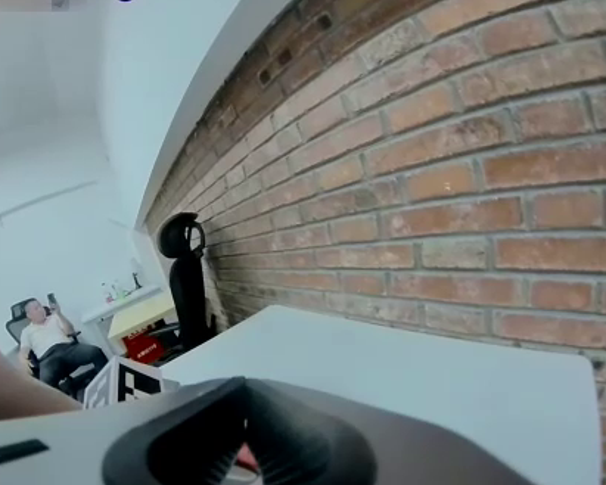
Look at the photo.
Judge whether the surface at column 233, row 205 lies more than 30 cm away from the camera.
yep
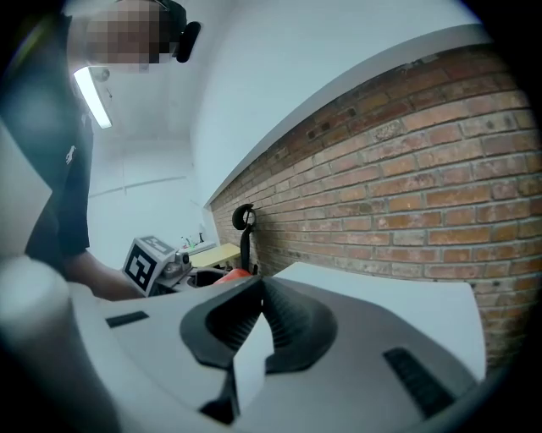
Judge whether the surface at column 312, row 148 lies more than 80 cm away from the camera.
nope
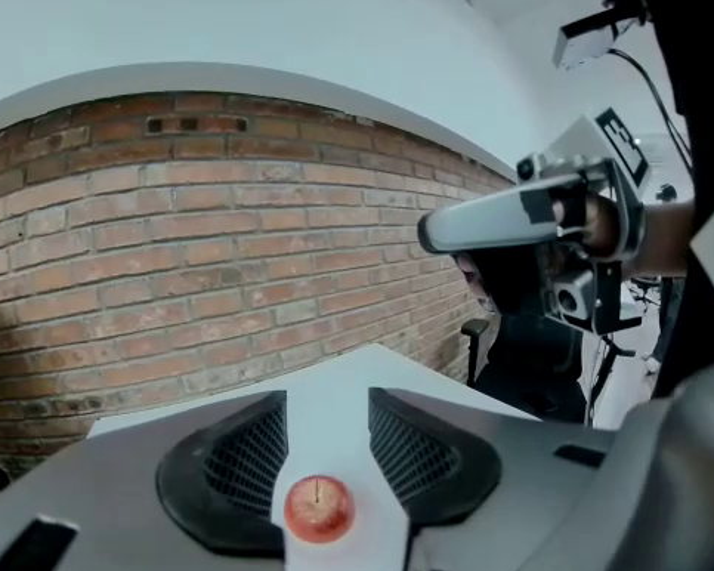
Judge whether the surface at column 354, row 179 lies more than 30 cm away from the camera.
yep
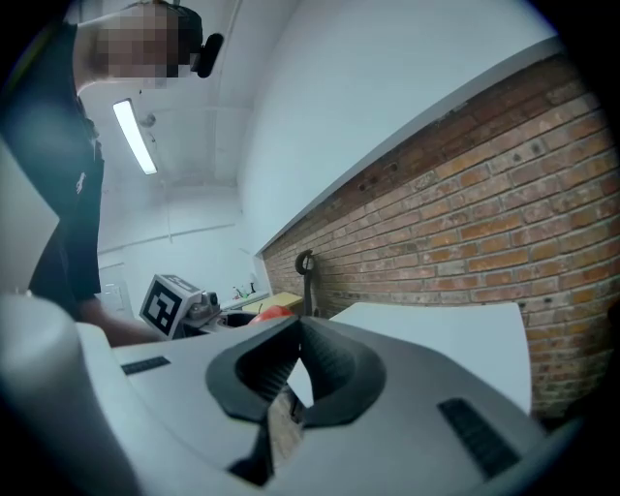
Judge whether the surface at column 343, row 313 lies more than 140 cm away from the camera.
nope
